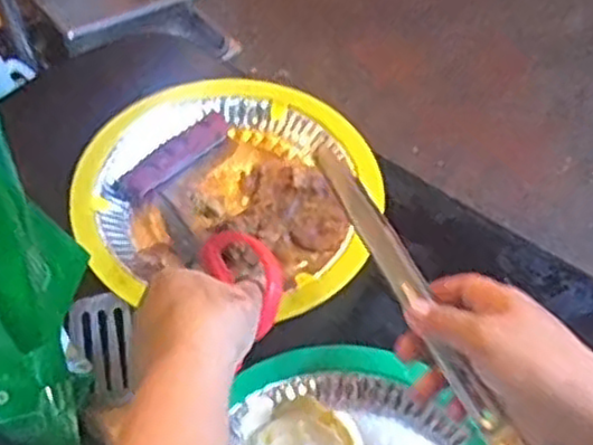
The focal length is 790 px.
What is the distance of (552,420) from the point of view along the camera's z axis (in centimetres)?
41.3

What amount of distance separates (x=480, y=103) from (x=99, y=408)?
120.1 centimetres

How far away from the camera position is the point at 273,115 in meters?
0.730

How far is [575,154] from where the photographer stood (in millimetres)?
1570

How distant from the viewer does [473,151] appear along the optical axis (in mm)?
1595

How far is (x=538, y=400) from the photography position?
16.21 inches

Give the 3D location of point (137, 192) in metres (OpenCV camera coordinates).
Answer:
(-0.139, -0.026, 0.688)

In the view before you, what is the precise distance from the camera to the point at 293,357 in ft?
1.914

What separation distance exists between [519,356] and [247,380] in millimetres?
222

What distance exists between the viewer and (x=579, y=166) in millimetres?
1565

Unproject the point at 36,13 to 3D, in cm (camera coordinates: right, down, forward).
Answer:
(-45.5, -36.5, 139.1)

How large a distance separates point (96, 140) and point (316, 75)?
1.036 metres

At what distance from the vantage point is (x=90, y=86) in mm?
1294

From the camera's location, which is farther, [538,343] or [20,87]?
[20,87]

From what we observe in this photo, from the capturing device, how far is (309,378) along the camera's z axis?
58.0cm

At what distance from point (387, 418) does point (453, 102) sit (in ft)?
3.728

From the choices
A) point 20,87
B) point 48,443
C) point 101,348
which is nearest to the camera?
point 48,443

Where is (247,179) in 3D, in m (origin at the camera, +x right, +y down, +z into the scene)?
(-0.043, -0.038, 0.698)

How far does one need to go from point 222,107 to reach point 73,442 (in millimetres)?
338

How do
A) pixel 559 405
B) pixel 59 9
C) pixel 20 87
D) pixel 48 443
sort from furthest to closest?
pixel 59 9
pixel 20 87
pixel 48 443
pixel 559 405

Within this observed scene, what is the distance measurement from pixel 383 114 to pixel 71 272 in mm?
1331

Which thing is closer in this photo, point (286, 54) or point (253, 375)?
point (253, 375)
